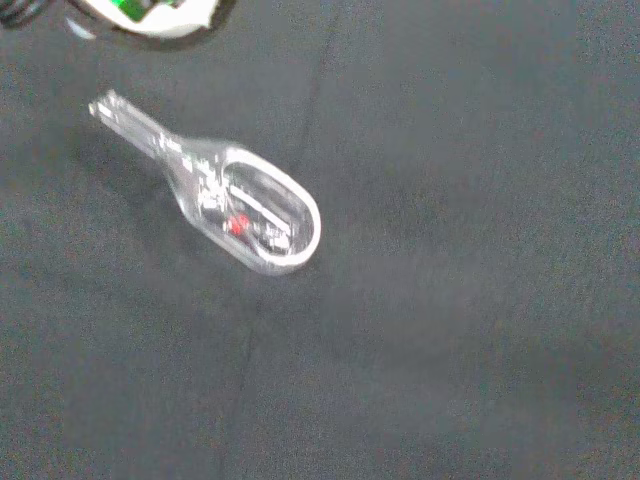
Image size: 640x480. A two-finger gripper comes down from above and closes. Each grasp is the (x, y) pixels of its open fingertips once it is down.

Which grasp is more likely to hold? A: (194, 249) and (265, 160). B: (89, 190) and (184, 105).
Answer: A

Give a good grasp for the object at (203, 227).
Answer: [[181, 247], [267, 153]]

